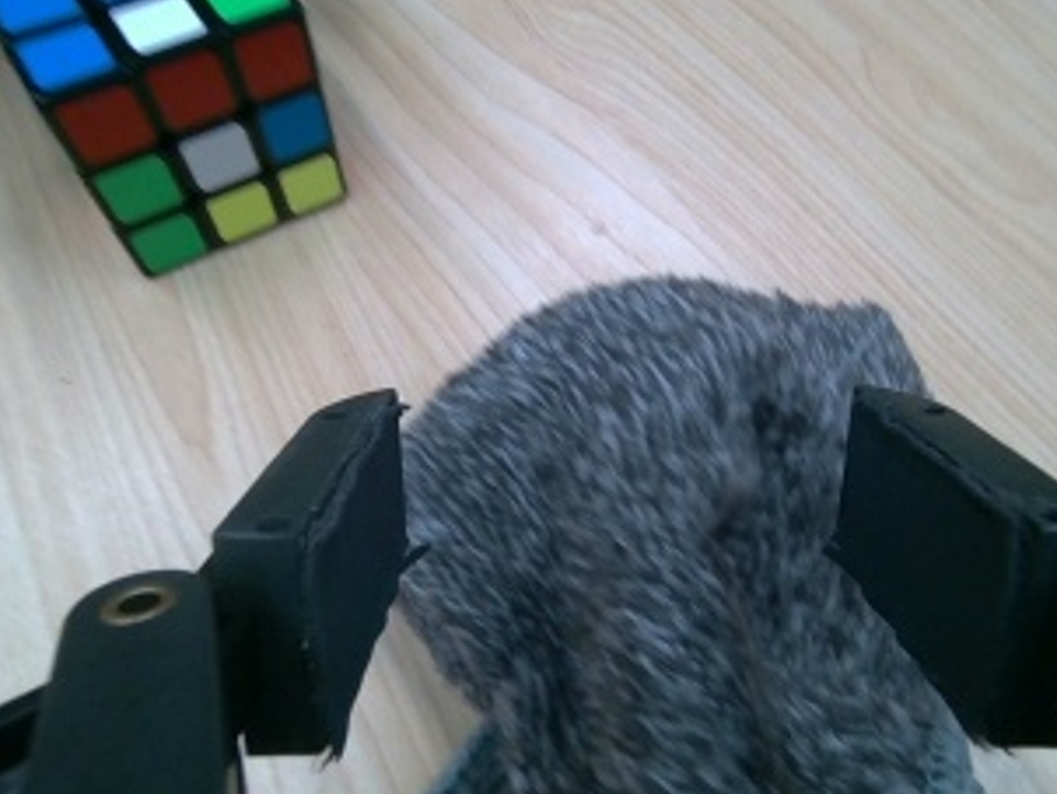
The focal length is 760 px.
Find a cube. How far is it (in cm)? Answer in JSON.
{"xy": [159, 50], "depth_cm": 15.2}
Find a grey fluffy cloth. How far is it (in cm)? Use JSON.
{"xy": [680, 669], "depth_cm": 10.7}
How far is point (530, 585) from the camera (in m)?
0.134
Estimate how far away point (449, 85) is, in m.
0.232
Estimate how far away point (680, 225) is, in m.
0.211
